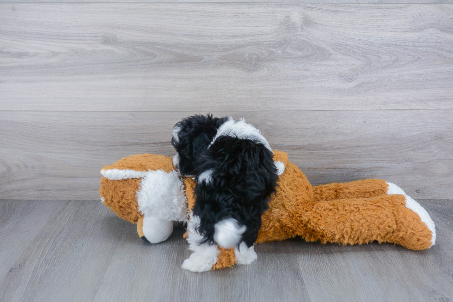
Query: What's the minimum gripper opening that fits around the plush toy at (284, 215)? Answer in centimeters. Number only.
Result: 20.9
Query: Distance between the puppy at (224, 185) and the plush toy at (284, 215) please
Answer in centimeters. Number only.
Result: 17.4
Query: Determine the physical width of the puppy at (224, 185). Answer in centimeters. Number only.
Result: 15.3
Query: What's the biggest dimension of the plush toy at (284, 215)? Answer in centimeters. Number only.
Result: 61.5
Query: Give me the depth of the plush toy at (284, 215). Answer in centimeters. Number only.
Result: 80.9
